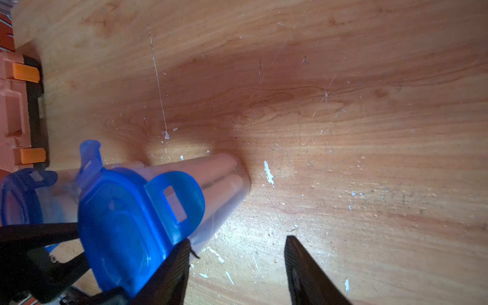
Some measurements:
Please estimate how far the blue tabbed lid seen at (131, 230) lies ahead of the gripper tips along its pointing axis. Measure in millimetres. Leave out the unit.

16

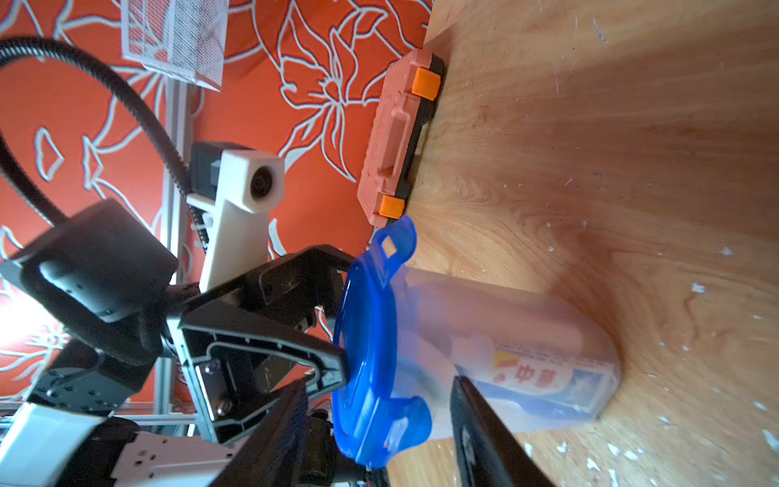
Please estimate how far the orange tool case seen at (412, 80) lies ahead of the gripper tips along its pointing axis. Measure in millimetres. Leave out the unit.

416

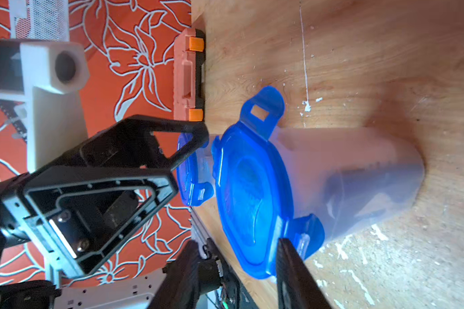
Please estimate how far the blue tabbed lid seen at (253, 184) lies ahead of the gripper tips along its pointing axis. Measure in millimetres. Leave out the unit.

41

